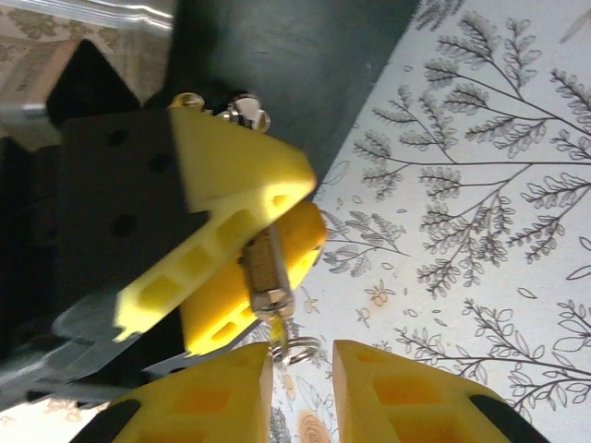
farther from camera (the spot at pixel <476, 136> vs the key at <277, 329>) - the spot at pixel <476, 136>
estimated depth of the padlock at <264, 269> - 96 mm
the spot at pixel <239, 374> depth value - 73 mm
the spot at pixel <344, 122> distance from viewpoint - 178 mm
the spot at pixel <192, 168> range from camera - 84 mm
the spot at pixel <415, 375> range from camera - 71 mm
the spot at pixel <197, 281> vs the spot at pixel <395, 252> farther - the spot at pixel <395, 252>
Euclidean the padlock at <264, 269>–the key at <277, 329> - 20 mm
